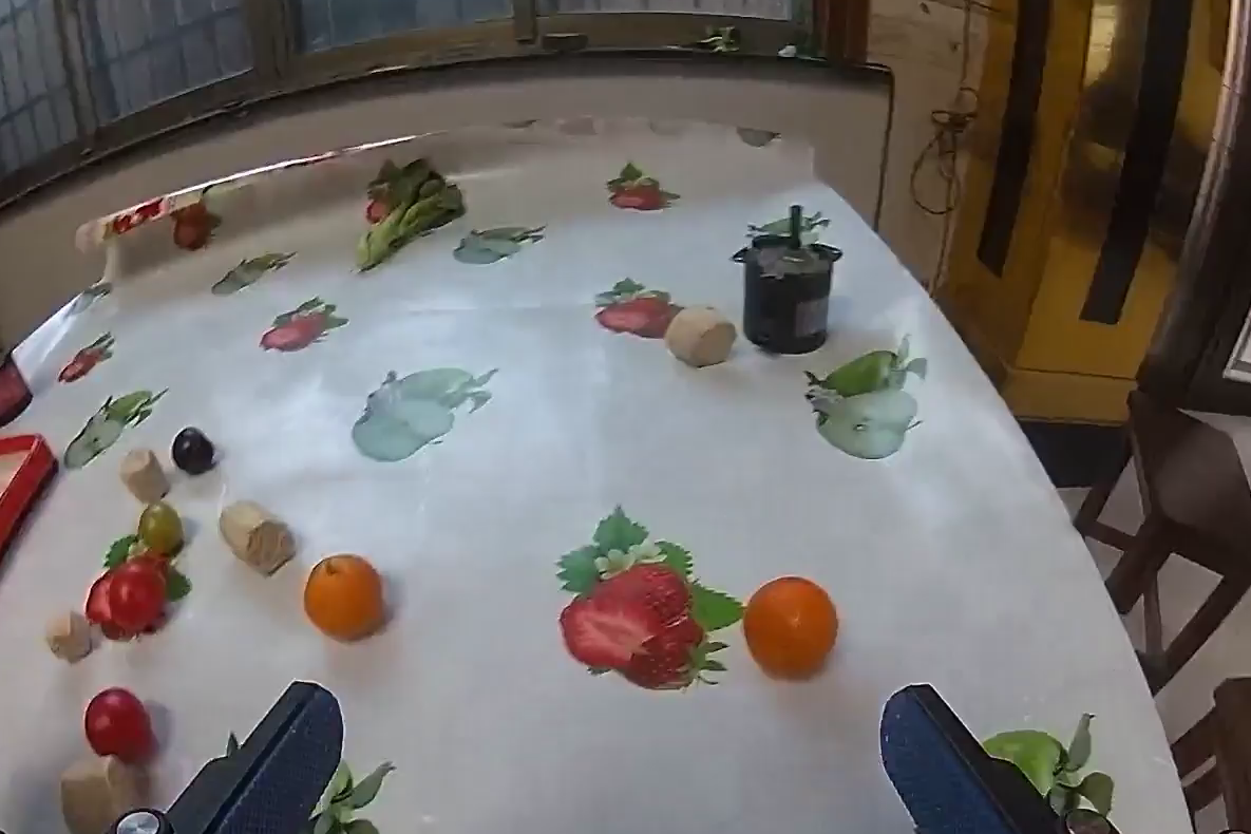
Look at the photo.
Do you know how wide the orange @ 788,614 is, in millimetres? A gripper closing on the orange @ 788,614 needs an opening of about 34 mm.
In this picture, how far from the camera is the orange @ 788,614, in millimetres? Along the camera's viewing axis, the orange @ 788,614 is 224 mm out.
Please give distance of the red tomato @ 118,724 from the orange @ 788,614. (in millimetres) The vector from the red tomato @ 118,724 to the orange @ 788,614 has a length of 267 mm.
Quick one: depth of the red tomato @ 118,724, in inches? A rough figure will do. The camera sees the red tomato @ 118,724 at a depth of 8 in.
